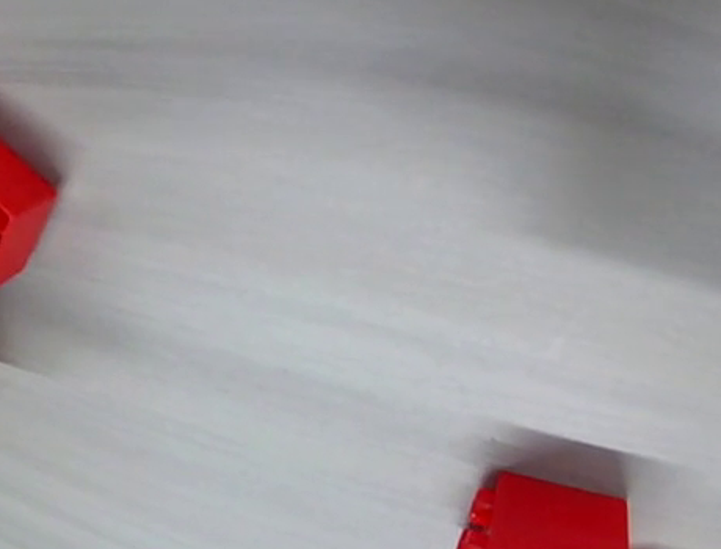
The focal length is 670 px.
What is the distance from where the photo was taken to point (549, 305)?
0.145 m

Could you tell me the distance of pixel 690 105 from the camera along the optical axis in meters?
0.118

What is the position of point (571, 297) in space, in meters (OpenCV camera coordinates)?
(0.047, 0.004, 0.143)

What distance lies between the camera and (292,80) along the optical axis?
0.140m

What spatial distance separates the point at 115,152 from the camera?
159 mm

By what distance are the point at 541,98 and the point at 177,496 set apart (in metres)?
0.165

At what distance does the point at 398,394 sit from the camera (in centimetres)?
16.5

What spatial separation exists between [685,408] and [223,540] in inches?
6.02

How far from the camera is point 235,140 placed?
0.149m

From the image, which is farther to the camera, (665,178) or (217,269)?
(217,269)

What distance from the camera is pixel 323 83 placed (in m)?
0.138

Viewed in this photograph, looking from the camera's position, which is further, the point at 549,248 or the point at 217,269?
the point at 217,269

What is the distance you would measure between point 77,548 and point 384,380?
0.167 m

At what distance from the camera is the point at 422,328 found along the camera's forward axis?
156 mm

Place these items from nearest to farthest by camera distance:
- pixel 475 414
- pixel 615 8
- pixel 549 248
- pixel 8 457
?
1. pixel 615 8
2. pixel 549 248
3. pixel 475 414
4. pixel 8 457

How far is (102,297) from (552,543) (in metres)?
0.138

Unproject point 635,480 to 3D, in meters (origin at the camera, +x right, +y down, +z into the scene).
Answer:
(0.074, 0.052, 0.156)

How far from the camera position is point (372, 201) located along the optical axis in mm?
147

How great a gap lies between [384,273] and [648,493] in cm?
9.2

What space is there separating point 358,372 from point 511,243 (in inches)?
2.04

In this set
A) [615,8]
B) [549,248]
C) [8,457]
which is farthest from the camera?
[8,457]

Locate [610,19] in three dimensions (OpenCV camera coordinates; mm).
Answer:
(51, -51, 117)

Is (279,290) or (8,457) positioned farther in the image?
(8,457)
